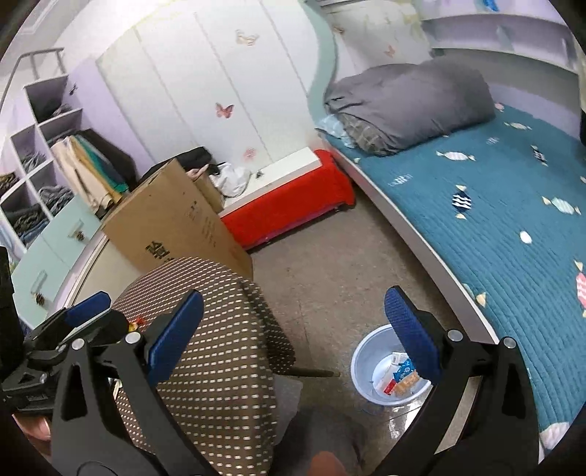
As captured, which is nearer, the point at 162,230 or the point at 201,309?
the point at 201,309

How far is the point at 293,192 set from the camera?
4.280 ft

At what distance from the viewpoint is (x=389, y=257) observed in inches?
41.46

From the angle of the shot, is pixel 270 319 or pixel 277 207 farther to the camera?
pixel 277 207

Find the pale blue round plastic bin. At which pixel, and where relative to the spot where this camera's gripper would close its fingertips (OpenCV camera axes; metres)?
[366,361], offset (0.237, 0.408, 0.486)

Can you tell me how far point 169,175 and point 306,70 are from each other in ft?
3.450

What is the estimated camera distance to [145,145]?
1277 millimetres

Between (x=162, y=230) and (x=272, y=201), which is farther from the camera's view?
(x=272, y=201)

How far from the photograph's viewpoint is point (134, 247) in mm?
915

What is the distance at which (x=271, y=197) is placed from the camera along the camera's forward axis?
129.9 centimetres

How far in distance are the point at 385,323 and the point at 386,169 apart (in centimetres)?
63.7

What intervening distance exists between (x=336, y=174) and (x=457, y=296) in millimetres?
978

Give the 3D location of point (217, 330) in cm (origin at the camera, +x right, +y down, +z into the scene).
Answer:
(-10.0, 13.8, 26.1)

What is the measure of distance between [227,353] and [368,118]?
968mm

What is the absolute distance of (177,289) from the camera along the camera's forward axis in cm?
37.1

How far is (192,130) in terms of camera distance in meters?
1.315

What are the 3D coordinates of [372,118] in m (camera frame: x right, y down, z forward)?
(0.336, -0.458, 0.852)

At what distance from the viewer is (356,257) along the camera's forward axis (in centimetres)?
115.3

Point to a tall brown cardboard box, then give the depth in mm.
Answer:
(172, 223), 903 mm
